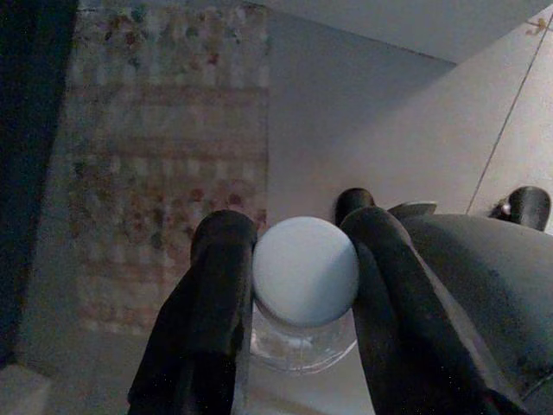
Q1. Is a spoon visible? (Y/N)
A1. N

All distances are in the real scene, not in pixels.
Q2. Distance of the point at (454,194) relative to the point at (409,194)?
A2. 0.07 m or so.

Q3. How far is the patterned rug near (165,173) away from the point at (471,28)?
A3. My estimate is 0.54 m.

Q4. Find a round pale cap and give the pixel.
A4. (304,271)

